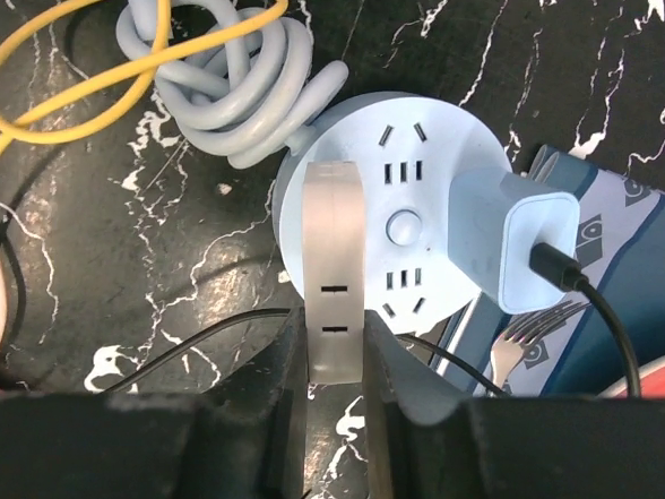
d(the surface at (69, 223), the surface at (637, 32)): 10.2 in
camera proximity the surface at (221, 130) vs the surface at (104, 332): the surface at (221, 130)
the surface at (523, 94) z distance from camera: 7.8 in
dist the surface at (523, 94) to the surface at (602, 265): 4.2 in
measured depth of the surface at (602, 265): 9.4 in
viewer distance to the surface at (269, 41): 5.2 in
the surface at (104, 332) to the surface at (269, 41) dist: 5.8 in
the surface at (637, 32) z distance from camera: 7.8 in
